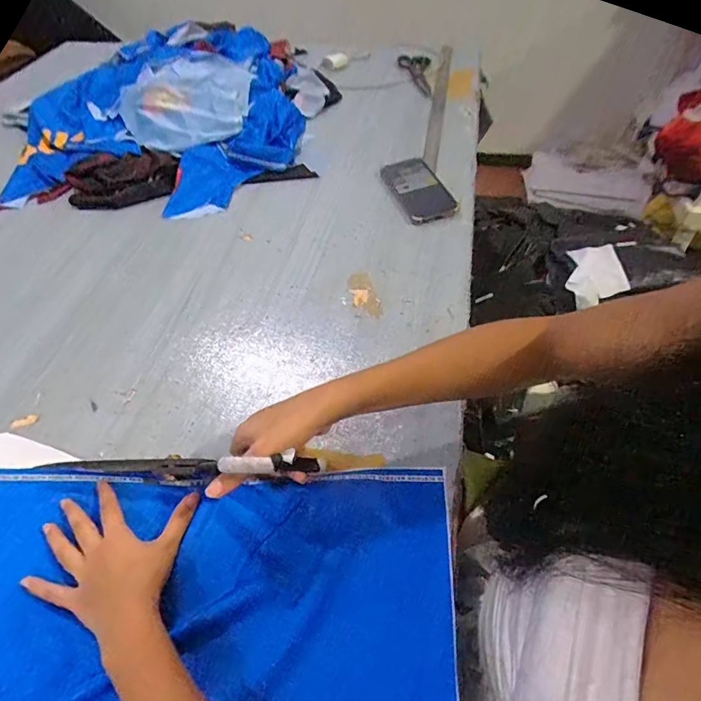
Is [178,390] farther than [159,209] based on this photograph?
No

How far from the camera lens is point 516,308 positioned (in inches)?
43.27

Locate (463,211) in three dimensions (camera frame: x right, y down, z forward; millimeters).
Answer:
(181, -223, 725)

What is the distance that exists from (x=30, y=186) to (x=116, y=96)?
26.8 centimetres

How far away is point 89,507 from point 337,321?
13.41 inches

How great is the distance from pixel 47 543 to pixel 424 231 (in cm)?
60.5

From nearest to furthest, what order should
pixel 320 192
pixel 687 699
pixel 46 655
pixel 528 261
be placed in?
pixel 687 699 → pixel 46 655 → pixel 320 192 → pixel 528 261

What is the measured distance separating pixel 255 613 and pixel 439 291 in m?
0.441

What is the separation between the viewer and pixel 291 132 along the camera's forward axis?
0.935 meters

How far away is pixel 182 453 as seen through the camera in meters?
0.485

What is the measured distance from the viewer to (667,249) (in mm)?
990

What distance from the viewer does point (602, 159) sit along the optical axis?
158.9 centimetres

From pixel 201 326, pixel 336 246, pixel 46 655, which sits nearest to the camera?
pixel 46 655

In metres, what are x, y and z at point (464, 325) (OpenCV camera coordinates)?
(0.145, -0.032, 0.575)

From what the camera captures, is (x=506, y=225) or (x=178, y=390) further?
(x=506, y=225)

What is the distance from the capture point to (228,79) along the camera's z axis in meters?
0.960

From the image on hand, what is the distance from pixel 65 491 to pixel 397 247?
0.520 m

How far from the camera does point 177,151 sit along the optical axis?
0.868 metres

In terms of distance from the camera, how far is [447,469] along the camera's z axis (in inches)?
17.83

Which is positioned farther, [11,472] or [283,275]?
[283,275]

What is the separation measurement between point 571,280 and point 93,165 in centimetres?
97.3

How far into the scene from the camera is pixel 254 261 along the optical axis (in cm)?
69.3

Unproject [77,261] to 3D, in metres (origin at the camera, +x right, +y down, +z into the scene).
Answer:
(-0.423, -0.138, 0.705)
